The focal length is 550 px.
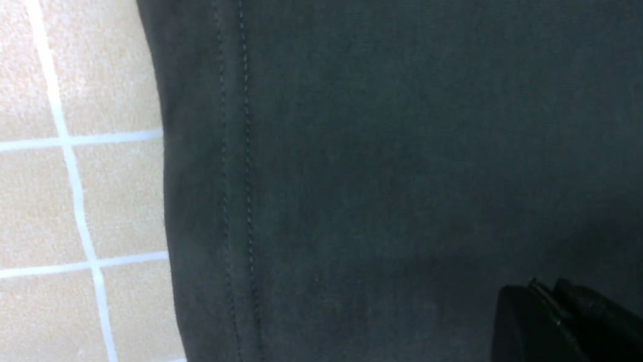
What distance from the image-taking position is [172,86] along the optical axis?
0.144m

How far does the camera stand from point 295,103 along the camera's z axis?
14.0 cm

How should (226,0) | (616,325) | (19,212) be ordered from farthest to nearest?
(19,212) > (226,0) > (616,325)

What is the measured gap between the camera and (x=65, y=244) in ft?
0.534

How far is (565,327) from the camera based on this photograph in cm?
9.6

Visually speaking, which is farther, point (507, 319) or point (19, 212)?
point (19, 212)

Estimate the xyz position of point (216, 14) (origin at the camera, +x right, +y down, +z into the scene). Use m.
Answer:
(-0.026, -0.041, 0.136)

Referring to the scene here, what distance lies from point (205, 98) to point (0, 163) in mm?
61

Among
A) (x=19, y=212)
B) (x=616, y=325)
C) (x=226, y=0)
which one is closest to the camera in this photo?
(x=616, y=325)

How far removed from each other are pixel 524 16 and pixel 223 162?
8.6 cm

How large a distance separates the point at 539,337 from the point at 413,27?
8.2cm

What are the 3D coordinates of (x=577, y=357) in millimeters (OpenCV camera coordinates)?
(41, 28, 87)

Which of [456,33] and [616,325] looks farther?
[456,33]

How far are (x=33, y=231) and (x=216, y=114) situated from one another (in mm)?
67

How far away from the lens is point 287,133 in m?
0.142

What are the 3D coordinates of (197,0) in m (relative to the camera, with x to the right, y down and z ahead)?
(-0.030, -0.044, 0.136)

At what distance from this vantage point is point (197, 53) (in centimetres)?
14.0

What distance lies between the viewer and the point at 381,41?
140mm

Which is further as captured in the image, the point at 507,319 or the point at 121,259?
the point at 121,259

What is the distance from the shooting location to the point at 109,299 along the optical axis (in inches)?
6.73

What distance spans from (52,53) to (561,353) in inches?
5.39

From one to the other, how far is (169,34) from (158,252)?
0.217 feet

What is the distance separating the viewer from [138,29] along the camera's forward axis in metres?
0.146
